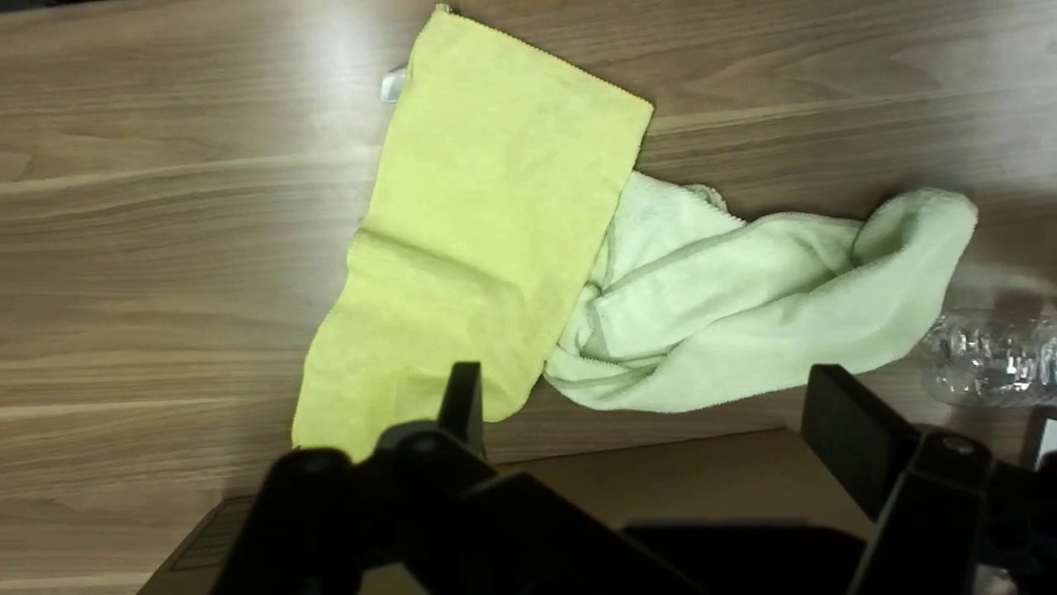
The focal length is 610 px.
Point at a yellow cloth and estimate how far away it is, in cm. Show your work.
Location: (515, 133)
Edge pixels: (362, 223), (576, 297)
Size in the image = √((576 - 362)² + (297 - 223)²) = 226 px
Real size ≈ 15.6 cm
Distance = focal length · real size / size in the image = 610 · 15.6 / 226 = 42.1 cm
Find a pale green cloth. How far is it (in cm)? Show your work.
Location: (724, 302)
Edge pixels: (584, 289), (940, 309)
Size in the image = √((940 - 584)² + (309 - 289)²) = 357 px
Real size ≈ 23.4 cm
Distance = focal length · real size / size in the image = 610 · 23.4 / 357 = 40.0 cm
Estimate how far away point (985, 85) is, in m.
0.38
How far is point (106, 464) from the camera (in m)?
0.50
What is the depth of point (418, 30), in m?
0.39
